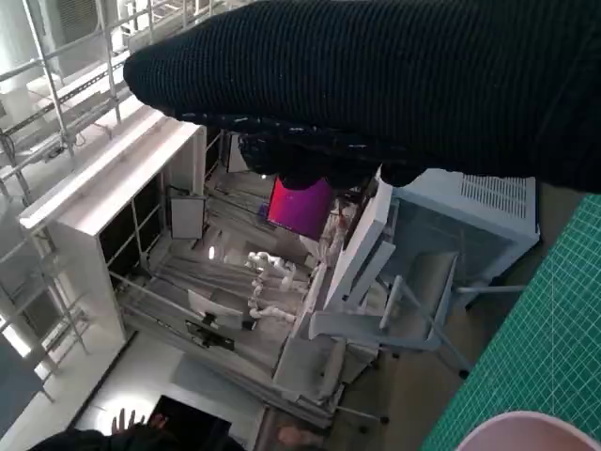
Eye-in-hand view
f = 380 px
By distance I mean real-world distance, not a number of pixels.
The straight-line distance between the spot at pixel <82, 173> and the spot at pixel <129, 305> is 1.89 m.
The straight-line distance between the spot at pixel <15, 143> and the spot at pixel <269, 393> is 3.22 m.
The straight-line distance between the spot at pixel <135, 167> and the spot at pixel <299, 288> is 1.96 m.
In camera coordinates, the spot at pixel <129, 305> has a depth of 4.13 m.
